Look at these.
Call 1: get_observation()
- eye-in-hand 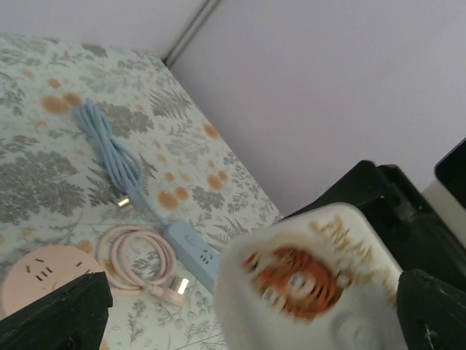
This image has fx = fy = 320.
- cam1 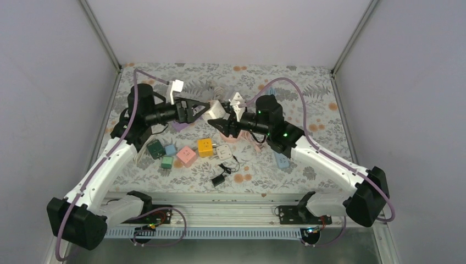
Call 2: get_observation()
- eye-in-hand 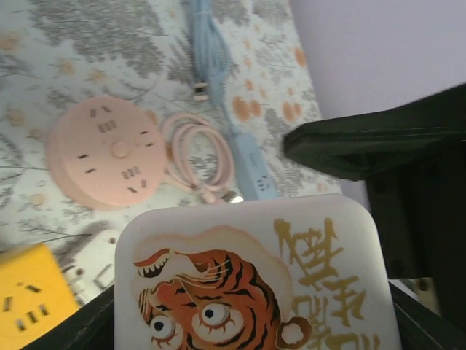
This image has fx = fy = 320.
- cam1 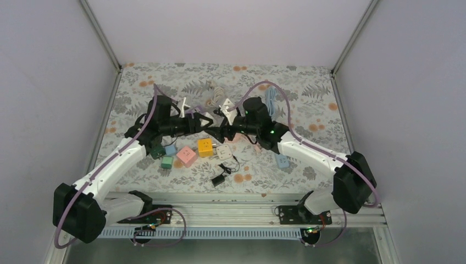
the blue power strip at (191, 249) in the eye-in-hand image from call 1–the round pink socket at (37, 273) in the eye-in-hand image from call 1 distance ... 21.2cm
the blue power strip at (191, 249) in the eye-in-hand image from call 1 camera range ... 49.3cm
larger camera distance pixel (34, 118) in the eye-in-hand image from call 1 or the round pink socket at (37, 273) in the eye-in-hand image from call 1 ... pixel (34, 118) in the eye-in-hand image from call 1
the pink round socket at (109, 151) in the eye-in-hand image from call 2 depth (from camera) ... 27.8cm
